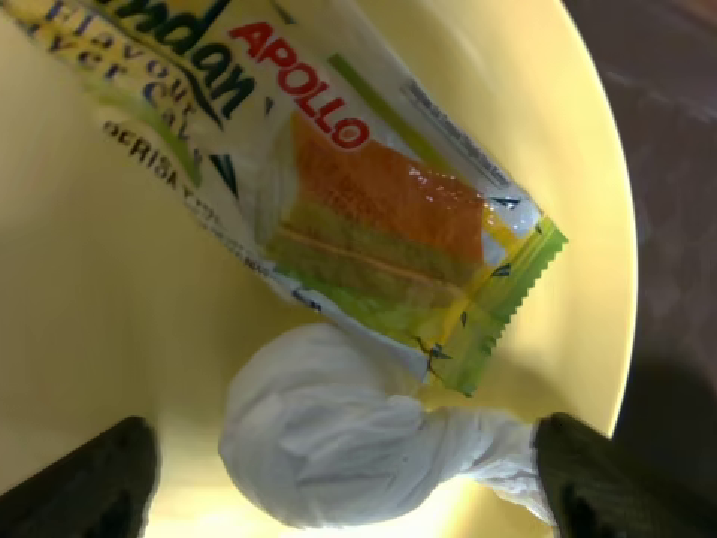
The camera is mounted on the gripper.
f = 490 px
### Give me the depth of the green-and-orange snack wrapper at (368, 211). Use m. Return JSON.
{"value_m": 0.098}

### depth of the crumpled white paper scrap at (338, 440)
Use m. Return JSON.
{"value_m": 0.086}

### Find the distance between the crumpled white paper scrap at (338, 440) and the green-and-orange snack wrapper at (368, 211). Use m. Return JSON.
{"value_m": 0.044}

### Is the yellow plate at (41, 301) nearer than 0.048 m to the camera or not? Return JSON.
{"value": false}

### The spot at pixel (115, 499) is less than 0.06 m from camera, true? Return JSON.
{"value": false}

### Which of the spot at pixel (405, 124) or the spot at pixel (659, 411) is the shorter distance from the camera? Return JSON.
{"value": "spot at pixel (405, 124)"}

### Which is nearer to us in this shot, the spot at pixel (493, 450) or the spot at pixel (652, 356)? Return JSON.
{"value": "spot at pixel (493, 450)"}

